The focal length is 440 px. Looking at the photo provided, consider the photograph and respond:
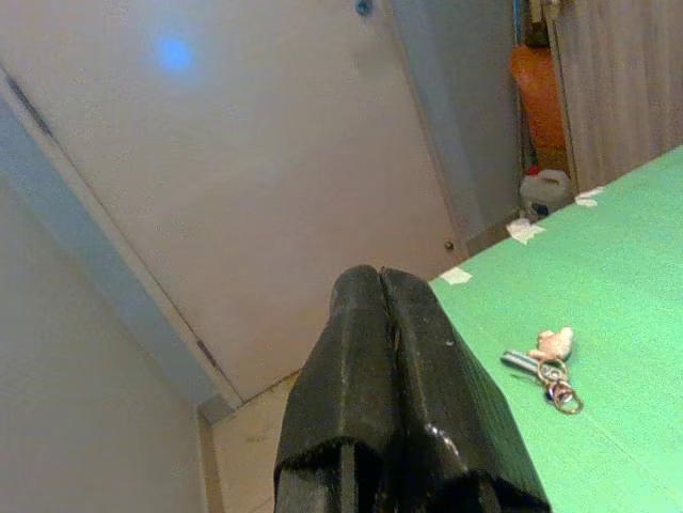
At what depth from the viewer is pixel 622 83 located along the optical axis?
0.94 meters

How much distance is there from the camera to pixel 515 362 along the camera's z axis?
1.517ft

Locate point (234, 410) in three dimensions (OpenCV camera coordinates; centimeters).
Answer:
(-33.7, 45.8, 130.4)

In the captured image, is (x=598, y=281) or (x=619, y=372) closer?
(x=619, y=372)

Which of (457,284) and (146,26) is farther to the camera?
(146,26)

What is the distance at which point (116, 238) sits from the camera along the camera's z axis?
1056 mm

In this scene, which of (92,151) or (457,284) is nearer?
(457,284)

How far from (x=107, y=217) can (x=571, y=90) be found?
1162mm

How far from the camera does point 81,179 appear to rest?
3.266 feet

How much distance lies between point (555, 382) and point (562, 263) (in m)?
0.21

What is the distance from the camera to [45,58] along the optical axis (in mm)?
911

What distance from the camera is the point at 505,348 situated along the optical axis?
493 millimetres

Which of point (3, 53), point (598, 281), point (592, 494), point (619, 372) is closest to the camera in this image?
point (592, 494)

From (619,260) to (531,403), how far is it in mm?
247

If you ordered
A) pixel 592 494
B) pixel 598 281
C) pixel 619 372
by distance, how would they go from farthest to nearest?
pixel 598 281
pixel 619 372
pixel 592 494

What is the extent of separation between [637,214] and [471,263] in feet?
0.78

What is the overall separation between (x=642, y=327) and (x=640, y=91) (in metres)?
0.70

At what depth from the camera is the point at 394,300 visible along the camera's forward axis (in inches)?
3.22

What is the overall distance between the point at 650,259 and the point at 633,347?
0.508 ft

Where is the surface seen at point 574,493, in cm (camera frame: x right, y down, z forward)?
(18.1, 18.6, 34.4)

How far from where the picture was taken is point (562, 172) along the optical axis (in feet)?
4.13

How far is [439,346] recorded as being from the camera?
68 mm

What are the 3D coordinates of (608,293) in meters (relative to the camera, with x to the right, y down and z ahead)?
(0.305, 0.040, 0.503)
